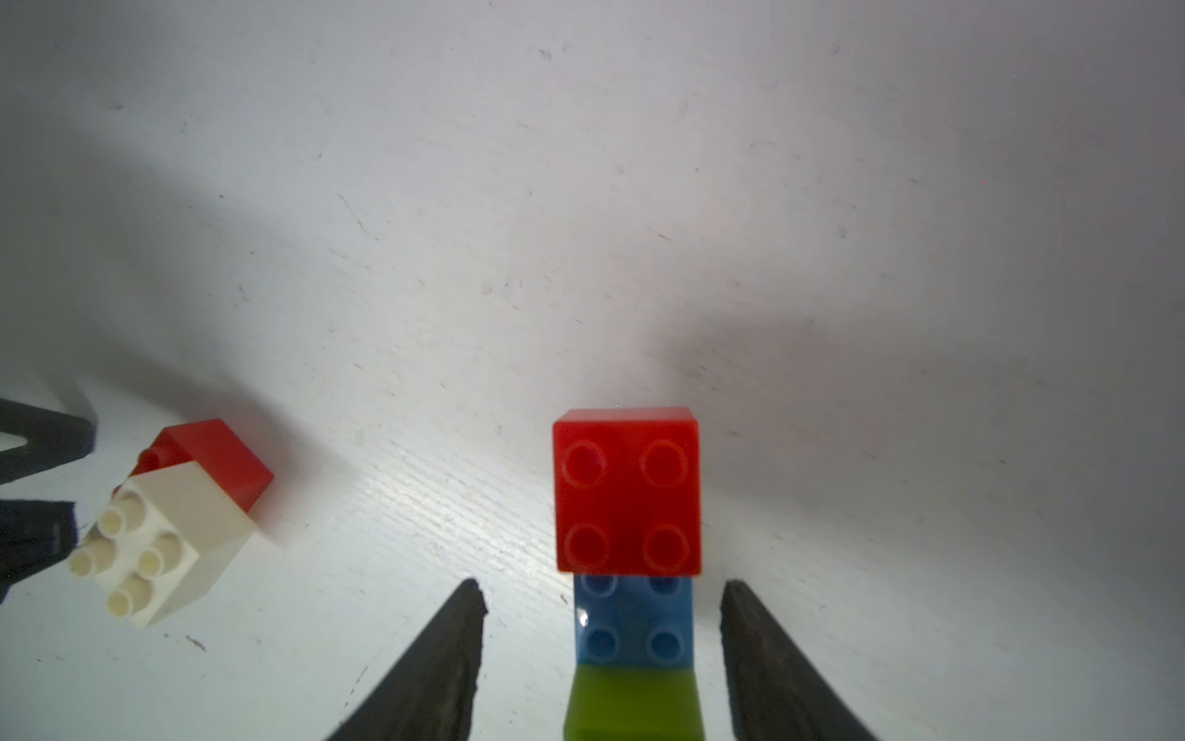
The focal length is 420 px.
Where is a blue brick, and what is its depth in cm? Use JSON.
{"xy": [631, 611], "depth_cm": 10.5}
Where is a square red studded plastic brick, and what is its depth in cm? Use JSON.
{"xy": [627, 454], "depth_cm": 8.6}
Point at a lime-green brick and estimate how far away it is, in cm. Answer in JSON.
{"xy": [627, 703], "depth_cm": 9.7}
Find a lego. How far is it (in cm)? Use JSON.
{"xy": [170, 531], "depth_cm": 12.5}
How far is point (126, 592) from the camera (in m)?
0.123
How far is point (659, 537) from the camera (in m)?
0.086
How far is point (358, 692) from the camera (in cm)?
16.0
